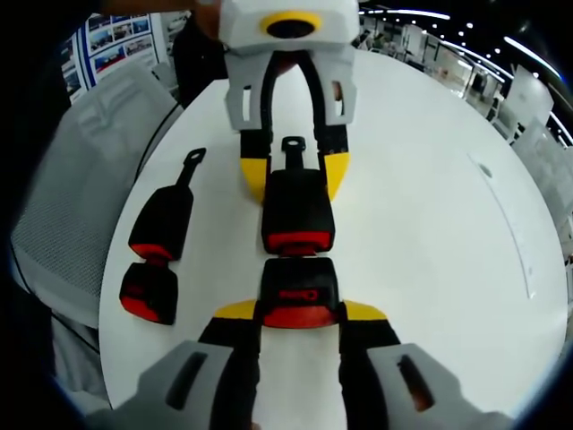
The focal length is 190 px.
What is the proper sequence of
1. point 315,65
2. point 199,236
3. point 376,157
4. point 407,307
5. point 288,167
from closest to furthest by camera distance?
point 315,65 → point 407,307 → point 199,236 → point 288,167 → point 376,157

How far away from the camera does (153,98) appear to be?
241 millimetres

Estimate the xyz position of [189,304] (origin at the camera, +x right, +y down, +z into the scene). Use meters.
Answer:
(-0.083, 0.068, 0.125)

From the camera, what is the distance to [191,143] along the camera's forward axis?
23.6cm

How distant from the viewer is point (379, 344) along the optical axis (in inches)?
2.38

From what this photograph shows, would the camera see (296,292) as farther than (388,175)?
No

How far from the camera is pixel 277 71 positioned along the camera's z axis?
11.5cm

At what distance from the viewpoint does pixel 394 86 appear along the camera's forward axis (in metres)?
0.417

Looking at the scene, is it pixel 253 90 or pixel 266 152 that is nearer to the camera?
pixel 253 90

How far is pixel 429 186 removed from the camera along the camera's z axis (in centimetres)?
18.9

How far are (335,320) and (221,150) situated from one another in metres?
0.224

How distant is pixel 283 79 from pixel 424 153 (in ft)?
1.226

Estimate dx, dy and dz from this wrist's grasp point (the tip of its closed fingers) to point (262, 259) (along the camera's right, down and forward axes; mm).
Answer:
(-28, -30, 21)

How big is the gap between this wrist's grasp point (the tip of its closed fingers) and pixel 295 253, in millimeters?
38

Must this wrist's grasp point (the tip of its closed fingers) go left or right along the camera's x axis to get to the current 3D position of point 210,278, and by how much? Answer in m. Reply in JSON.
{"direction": "left", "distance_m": 0.070}

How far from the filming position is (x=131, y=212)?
0.173 m

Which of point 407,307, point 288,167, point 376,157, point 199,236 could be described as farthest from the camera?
point 376,157

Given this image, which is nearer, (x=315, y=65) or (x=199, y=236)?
(x=315, y=65)

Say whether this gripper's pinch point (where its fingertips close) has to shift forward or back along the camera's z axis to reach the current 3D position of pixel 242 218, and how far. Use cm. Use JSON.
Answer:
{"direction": "forward", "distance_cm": 4.1}

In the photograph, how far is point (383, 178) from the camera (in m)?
0.192

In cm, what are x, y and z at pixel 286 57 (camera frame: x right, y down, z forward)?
(-0.4, -12.7, 10.9)

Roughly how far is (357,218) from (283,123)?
7.09 inches

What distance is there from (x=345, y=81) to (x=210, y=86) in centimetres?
48.1

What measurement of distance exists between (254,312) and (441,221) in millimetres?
204

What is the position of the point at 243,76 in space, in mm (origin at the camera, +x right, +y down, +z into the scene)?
(-34, -98, 100)

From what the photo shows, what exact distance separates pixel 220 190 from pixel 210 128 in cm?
14.5

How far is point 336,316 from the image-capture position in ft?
0.337
